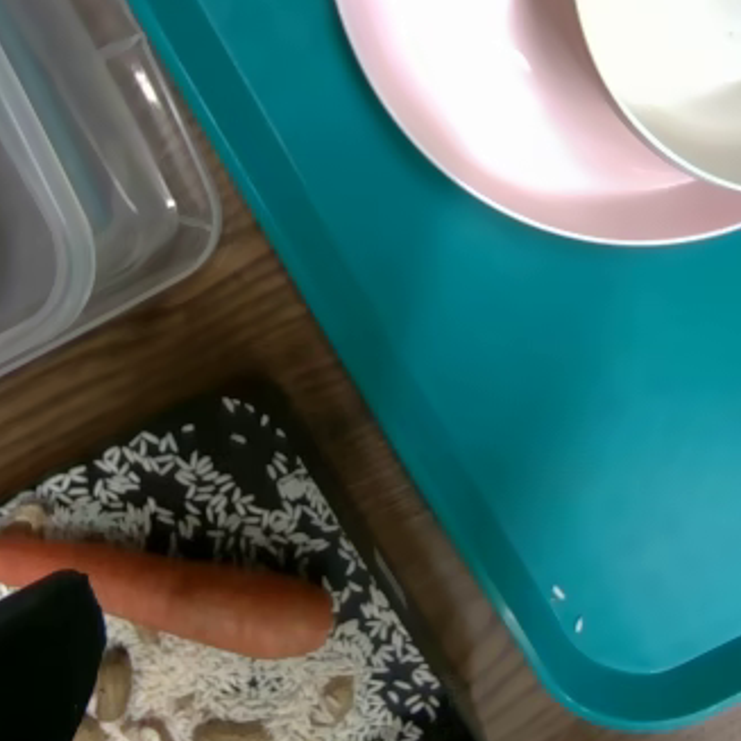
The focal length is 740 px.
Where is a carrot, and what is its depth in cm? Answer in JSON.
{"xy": [257, 612], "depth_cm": 24.5}
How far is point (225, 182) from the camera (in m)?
0.237
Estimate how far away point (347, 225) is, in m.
0.242
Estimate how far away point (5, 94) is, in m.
0.223
